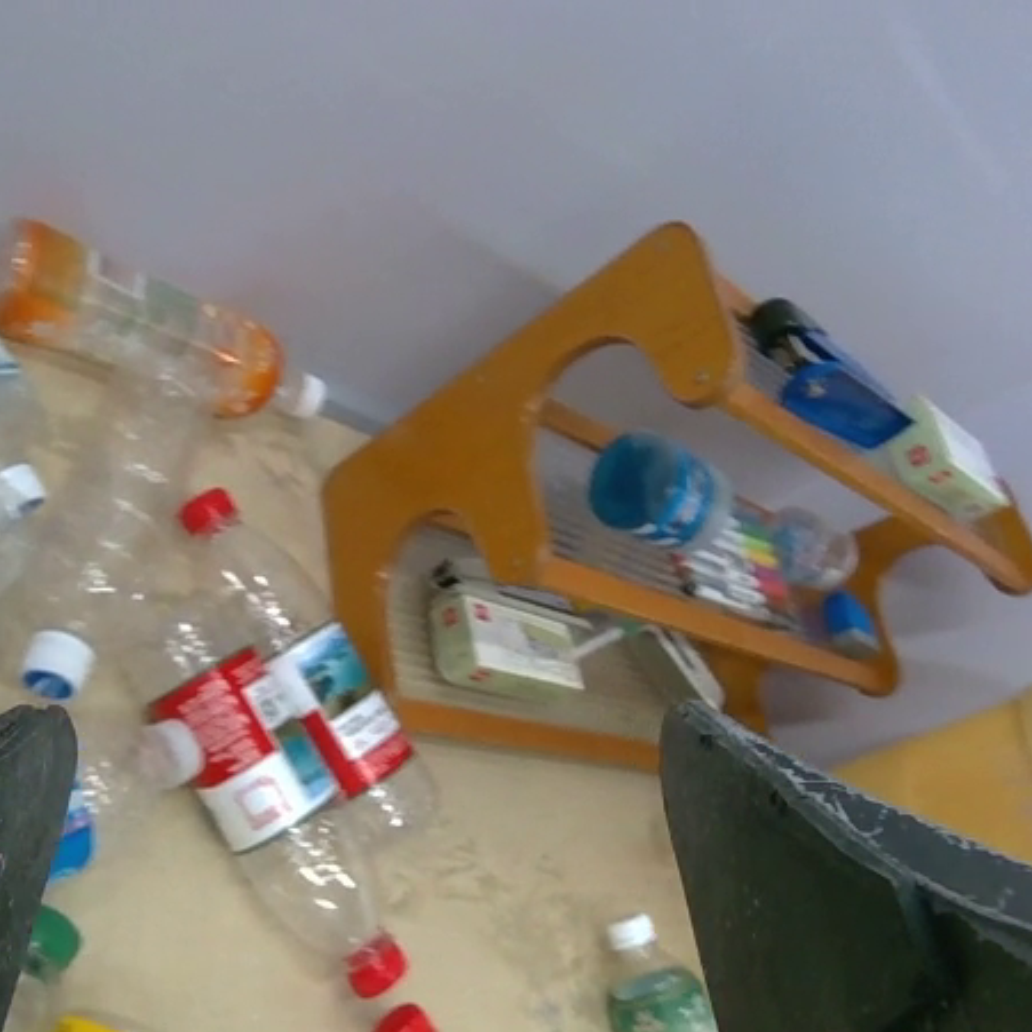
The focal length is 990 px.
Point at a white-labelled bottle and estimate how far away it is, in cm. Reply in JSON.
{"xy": [321, 673], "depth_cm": 54.4}
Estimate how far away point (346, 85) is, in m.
0.513
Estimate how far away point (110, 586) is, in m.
0.488
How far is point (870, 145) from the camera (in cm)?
60.0
